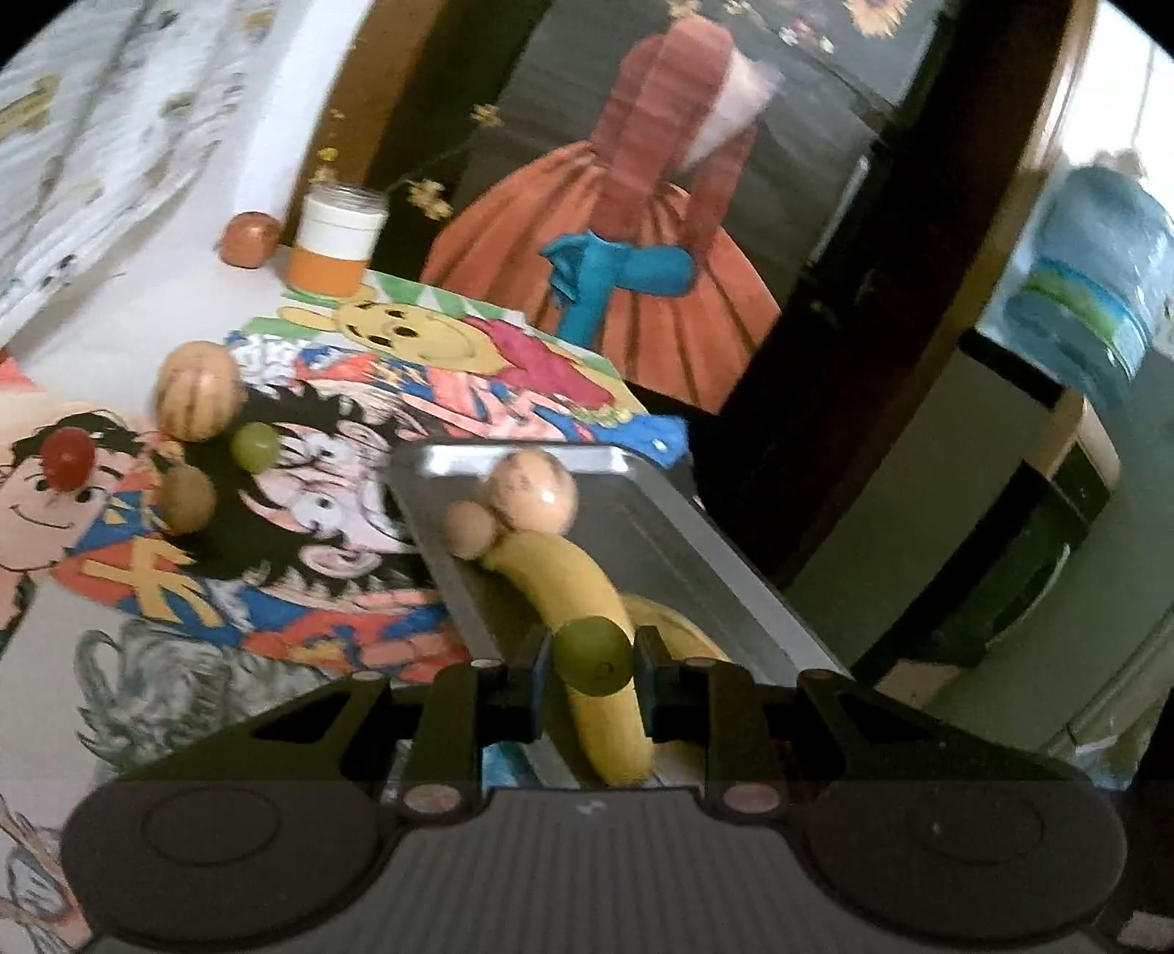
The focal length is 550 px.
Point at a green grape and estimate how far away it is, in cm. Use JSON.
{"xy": [591, 656], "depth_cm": 14.2}
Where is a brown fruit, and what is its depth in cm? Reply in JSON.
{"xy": [188, 498], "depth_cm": 18.1}
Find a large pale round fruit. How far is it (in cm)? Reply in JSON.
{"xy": [530, 491], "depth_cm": 26.2}
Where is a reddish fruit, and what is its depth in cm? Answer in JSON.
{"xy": [252, 240], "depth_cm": 41.7}
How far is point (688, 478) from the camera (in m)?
0.43
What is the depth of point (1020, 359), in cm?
58.3
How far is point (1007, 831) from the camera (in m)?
0.04
